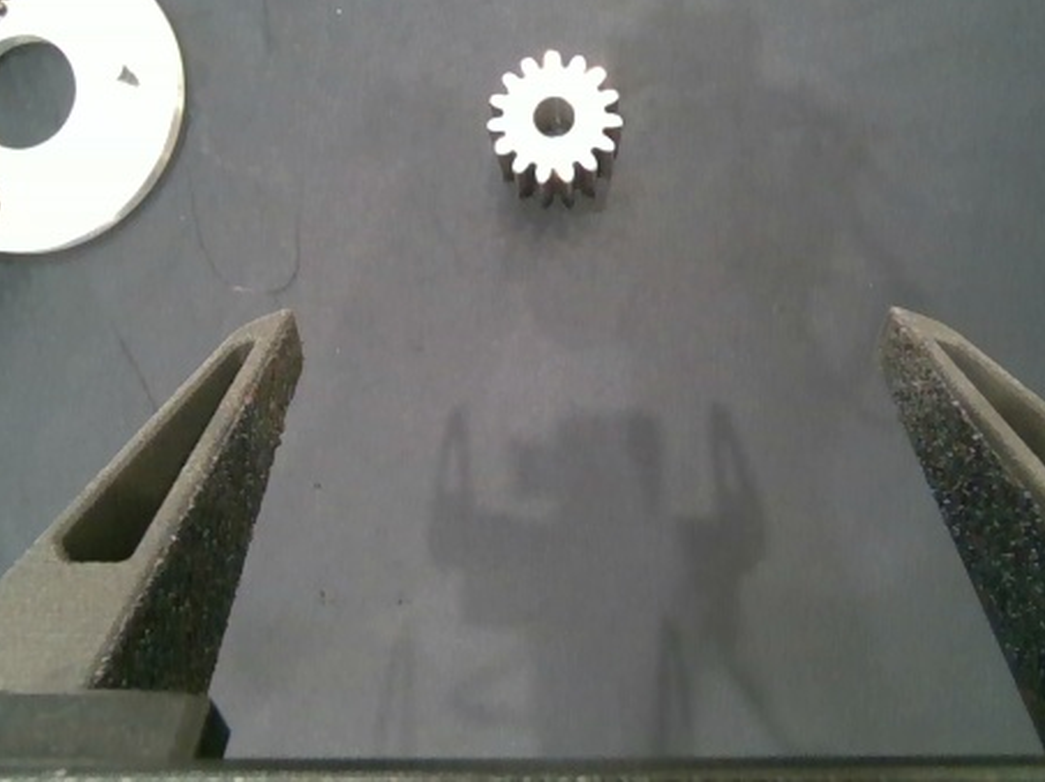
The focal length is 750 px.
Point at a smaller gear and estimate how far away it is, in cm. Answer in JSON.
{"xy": [559, 123], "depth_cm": 29.6}
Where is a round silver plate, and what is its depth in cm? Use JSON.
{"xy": [72, 181], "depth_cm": 31.9}
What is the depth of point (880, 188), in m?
0.297
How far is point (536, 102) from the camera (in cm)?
27.8
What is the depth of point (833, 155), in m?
0.299
